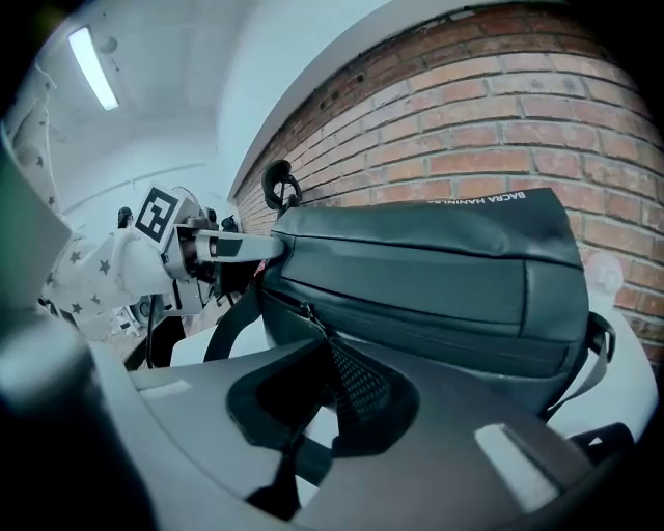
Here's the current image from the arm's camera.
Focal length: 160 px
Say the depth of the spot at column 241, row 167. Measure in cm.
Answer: 103.2 centimetres.
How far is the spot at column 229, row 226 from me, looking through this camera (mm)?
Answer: 2004 millimetres.
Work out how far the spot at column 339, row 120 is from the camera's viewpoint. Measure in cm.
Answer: 43.2 centimetres.
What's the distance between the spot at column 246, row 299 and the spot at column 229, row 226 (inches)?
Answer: 93.1 inches.
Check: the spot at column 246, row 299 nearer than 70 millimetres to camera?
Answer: No.
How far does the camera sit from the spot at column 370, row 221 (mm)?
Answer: 122 millimetres.
